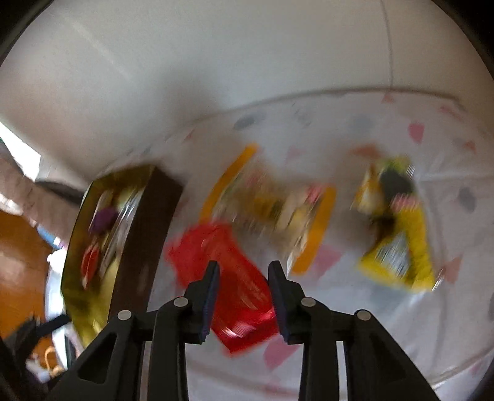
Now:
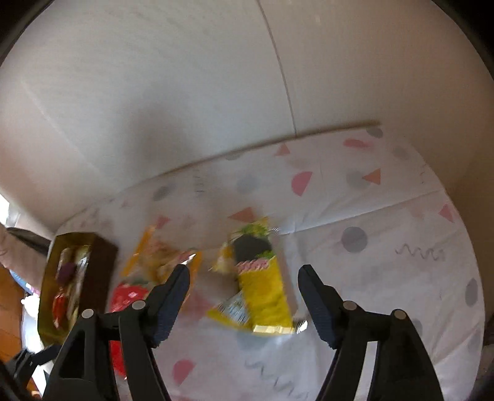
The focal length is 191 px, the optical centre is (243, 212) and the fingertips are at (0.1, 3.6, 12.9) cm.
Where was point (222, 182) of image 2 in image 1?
[330, 116]
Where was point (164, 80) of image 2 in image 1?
out of view
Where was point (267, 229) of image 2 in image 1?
[407, 167]
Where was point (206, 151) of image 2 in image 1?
[298, 87]
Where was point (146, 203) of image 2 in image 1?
[223, 134]
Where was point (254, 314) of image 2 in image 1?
[417, 263]
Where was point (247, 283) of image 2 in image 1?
[407, 224]
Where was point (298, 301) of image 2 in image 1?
[436, 254]
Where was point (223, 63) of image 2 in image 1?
out of view
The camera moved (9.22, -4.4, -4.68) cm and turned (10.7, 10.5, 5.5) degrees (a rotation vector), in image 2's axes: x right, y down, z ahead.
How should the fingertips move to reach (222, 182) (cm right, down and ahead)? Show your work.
In image 1: (330, 116)
Lens distortion: too large to triangulate
Depth by eye ≈ 28.3 cm
Right of the camera = (x - centre x) · depth / focal length = (222 - 243) · 28.3 / 191 = -3.1 cm
Down from the camera = (y - centre y) · depth / focal length = (182 - 212) · 28.3 / 191 = -4.4 cm
Offset = (right, down, depth) - fingertips = (-3.1, -4.4, 28.3) - (0.1, 3.6, 12.9) = (-3.2, -8.0, 15.4) cm
Would the fingertips close on that exact spot? no
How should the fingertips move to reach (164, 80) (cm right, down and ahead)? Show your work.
In image 1: out of view, so can't triangulate
Depth by eye ≈ 20.3 cm
Right of the camera ≈ -11.1 cm
Down from the camera ≈ -18.4 cm
Offset = (right, down, depth) - fingertips = (-11.1, -18.4, 20.3) - (0.1, 3.6, 12.9) = (-11.2, -22.0, 7.4) cm
Would the fingertips close on that exact spot? no
